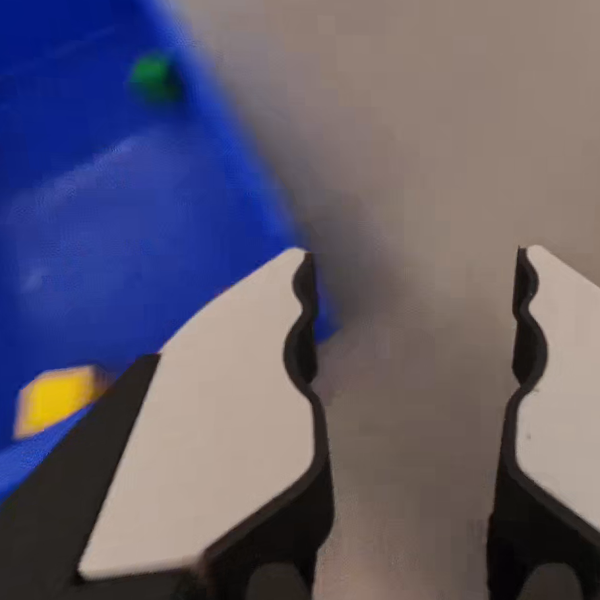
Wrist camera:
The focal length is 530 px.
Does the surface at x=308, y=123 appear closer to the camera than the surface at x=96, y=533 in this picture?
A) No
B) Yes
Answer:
A)
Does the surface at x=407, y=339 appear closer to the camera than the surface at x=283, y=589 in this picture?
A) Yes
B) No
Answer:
B)
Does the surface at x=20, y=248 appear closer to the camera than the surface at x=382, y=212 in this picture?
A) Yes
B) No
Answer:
B)
